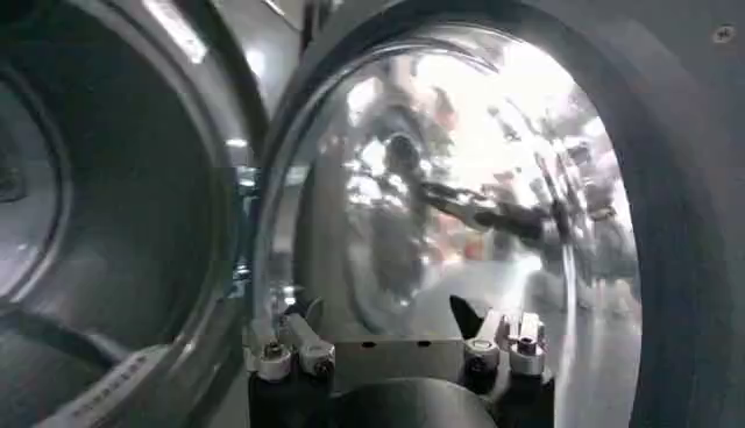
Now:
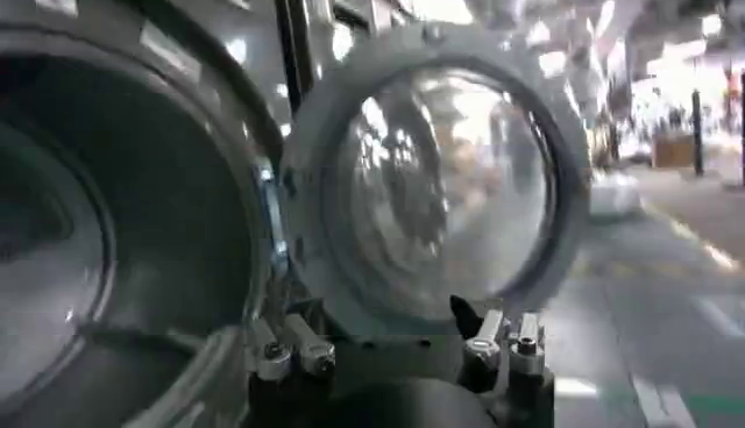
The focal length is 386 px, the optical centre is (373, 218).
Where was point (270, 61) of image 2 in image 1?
[280, 64]
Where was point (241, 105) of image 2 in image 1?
[236, 96]
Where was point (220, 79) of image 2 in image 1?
[221, 65]
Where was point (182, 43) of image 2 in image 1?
[186, 17]
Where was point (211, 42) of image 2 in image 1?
[219, 25]
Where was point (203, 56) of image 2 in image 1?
[210, 41]
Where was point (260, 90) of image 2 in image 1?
[261, 90]
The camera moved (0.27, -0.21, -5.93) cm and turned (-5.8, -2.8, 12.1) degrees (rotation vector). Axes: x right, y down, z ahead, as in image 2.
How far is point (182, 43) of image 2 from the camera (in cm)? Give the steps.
Same point in image 1: (186, 17)
Lens distortion: small
Corrected for the turn = (186, 17) rotated by (5.8, 2.8, -12.1) degrees = (157, 15)
Parallax in y = 15 - 43 = -28 px
Pixels from centre = 15 - 218 = -203 px
Depth = (focal length * move down - pixels from centre * move ahead) / parallax = (386 * (-0.21) - (-203) * (-5.93)) / (-28) = (-81.06 - 1203.79) / (-28) = -1284.85 / (-28) = 45.9 cm
